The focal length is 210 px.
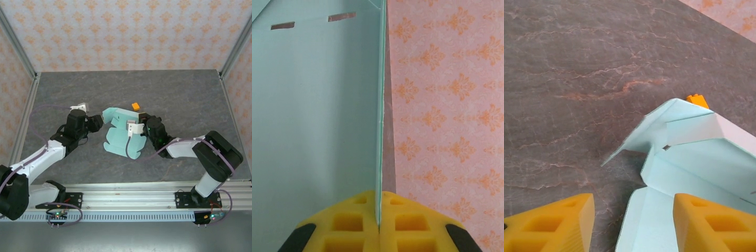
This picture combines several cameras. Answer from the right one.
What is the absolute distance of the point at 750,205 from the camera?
0.302 metres

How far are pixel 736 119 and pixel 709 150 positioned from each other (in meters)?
0.204

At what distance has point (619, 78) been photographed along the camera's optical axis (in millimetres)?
293

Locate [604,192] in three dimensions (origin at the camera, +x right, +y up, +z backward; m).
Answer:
(-0.027, -0.072, -0.223)

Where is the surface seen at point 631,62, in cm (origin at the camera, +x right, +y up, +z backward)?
(0.2, 9.8, -31.6)

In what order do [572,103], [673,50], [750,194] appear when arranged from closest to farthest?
[572,103], [750,194], [673,50]

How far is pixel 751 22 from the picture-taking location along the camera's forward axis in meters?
0.527

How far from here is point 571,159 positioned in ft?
0.718

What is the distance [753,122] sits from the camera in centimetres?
42.1

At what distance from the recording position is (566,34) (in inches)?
10.89

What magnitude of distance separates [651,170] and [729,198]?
13.0 cm

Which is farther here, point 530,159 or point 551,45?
point 551,45

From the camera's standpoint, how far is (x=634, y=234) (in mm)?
212

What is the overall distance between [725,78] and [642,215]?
34.2cm

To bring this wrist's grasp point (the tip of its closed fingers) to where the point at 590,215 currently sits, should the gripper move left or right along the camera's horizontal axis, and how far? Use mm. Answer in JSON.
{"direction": "left", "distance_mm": 18}

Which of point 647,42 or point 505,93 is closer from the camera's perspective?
point 505,93

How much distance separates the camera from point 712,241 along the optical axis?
0.055 m

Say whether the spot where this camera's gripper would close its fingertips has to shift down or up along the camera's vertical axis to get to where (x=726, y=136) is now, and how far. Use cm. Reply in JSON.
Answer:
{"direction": "up", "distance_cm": 2.7}

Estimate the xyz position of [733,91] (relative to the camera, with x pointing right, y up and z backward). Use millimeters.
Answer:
(217, 73, -428)

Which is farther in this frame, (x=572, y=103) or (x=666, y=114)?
(x=572, y=103)

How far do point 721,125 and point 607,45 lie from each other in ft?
0.682

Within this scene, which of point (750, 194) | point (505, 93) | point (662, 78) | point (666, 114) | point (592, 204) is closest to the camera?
point (592, 204)

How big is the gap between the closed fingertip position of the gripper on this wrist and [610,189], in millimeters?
140

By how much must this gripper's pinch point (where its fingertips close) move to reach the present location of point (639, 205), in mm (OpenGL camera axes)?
(8, -53, -133)

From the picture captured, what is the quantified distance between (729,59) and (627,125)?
1.137 ft

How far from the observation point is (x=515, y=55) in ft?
0.762

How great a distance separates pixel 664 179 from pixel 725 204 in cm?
10.2
